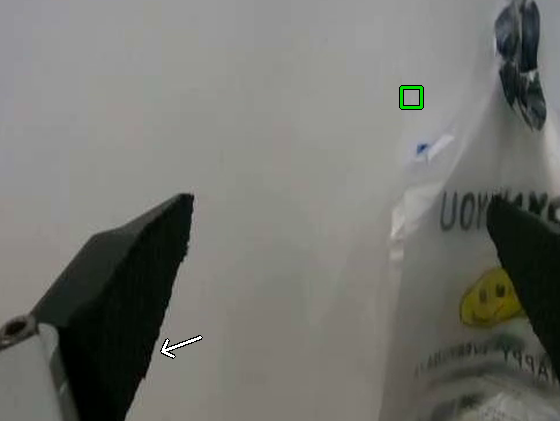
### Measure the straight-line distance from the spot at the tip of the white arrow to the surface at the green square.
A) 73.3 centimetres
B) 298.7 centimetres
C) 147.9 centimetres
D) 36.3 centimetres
D) 36.3 centimetres

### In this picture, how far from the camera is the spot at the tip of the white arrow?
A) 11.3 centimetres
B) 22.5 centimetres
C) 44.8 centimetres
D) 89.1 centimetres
C) 44.8 centimetres

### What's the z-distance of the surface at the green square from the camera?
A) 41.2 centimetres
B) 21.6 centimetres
A) 41.2 centimetres

